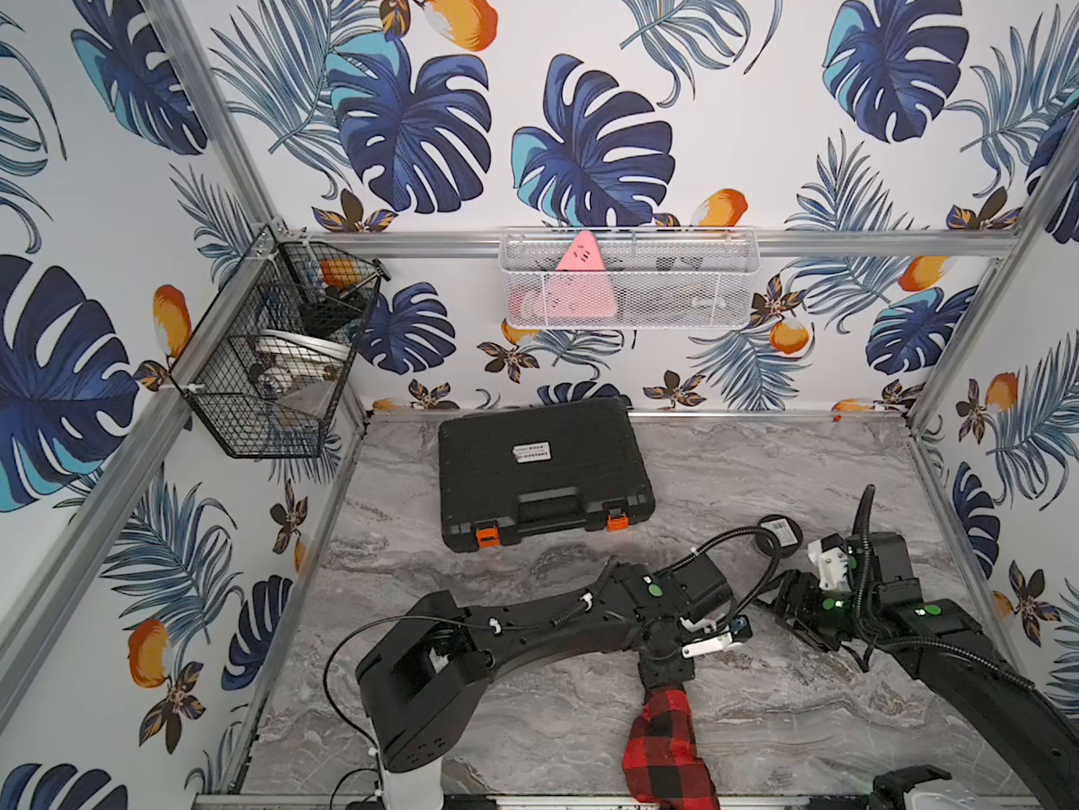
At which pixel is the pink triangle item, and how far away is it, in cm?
(580, 283), 93.9 cm
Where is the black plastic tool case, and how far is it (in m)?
(506, 476), 1.082 m
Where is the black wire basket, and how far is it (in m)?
(262, 373), 0.853 m
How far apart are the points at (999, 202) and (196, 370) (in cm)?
118.3
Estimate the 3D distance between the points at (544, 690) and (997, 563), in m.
0.81
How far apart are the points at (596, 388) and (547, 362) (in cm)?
12.1
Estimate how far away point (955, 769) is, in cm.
67.8
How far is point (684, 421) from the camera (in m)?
1.27
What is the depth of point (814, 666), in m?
0.91
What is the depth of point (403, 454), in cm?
117.6
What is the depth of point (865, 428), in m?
1.22
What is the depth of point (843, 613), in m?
0.71
